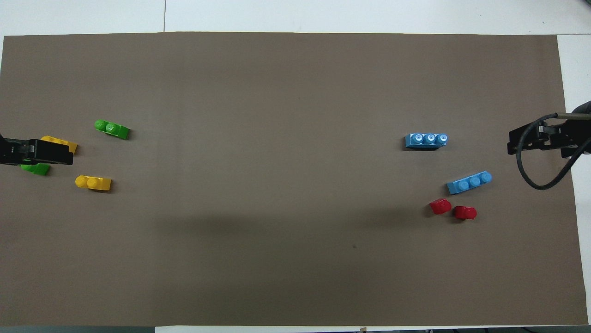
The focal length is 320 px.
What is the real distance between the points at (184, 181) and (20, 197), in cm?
44.2
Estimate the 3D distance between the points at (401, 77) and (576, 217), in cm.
59.2
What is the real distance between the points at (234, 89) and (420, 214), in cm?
61.2
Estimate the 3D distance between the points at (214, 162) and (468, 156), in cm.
68.9
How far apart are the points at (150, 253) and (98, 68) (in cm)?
53.4
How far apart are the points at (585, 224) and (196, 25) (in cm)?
119.2
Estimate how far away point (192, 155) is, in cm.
86.5
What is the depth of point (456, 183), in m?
0.813
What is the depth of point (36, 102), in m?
0.884
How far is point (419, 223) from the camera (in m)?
0.841
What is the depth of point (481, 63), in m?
0.890
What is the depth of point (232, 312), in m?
0.814
